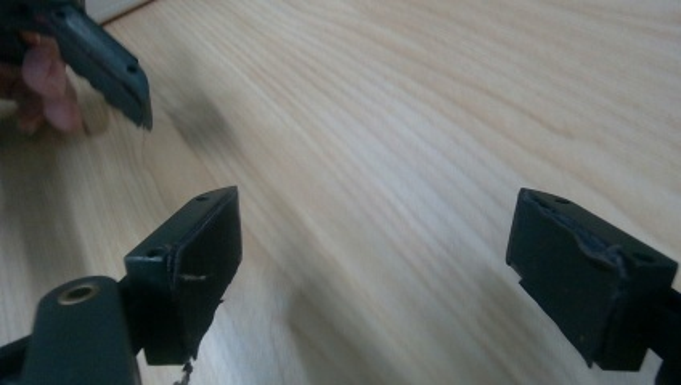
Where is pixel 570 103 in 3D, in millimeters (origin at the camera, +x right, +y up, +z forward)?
(96, 37, 144)

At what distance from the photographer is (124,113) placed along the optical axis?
130mm

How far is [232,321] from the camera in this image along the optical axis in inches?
4.56

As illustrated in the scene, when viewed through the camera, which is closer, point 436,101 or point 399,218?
point 399,218

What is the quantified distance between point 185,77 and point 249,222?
107mm

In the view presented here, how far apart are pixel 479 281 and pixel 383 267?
0.101ft

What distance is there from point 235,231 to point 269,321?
3.9cm

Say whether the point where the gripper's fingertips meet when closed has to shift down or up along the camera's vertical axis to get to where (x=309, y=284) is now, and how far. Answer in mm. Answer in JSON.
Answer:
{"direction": "down", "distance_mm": 25}

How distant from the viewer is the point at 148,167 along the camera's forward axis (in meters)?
0.16

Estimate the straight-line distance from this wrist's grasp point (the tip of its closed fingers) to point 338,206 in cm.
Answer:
2.4

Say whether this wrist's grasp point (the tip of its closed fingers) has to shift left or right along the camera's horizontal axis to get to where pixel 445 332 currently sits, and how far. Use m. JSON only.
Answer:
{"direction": "right", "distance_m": 0.023}

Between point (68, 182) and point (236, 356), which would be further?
point (68, 182)

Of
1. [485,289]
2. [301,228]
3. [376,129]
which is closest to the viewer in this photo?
[485,289]

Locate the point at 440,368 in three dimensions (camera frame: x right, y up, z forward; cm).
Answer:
(2.9, -5.0, 9.9)

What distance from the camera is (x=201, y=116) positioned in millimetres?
174

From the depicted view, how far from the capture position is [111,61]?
113 millimetres

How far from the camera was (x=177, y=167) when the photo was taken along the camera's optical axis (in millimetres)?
158

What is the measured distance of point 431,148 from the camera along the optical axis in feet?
0.47

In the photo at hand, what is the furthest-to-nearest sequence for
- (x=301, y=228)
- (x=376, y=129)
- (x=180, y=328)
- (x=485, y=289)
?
1. (x=376, y=129)
2. (x=301, y=228)
3. (x=485, y=289)
4. (x=180, y=328)

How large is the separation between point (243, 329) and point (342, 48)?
0.478 ft

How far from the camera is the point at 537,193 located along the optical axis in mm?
85

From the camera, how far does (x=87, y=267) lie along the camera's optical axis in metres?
0.14

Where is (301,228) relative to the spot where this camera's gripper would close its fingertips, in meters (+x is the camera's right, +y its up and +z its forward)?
(-0.023, -0.007, 0.019)

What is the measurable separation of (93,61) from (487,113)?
5.84 inches

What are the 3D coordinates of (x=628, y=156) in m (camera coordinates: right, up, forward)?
(0.106, 0.013, 0.127)

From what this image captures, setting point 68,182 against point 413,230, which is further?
point 68,182

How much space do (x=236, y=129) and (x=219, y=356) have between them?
3.92 inches
